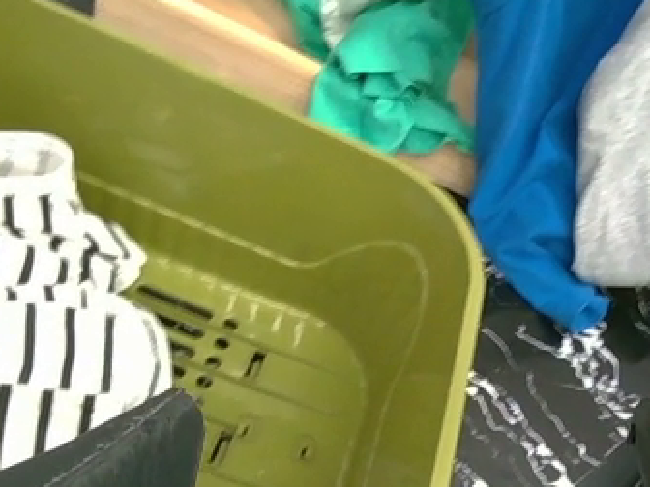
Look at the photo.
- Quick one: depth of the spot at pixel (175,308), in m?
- It's 0.510 metres away.
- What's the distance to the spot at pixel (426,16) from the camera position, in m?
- I'd estimate 0.670 metres.
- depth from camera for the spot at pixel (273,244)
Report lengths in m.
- The camera is 0.499 metres from the spot at pixel (273,244).
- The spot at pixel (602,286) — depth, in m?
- The spot at pixel (602,286) sits about 0.680 metres away.
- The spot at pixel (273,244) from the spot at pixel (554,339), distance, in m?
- Approximately 0.270 metres.
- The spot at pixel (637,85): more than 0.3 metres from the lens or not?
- Yes
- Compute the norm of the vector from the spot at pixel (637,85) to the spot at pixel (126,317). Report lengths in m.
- Close to 0.422 metres.
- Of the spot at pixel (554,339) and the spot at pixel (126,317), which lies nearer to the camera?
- The spot at pixel (126,317).
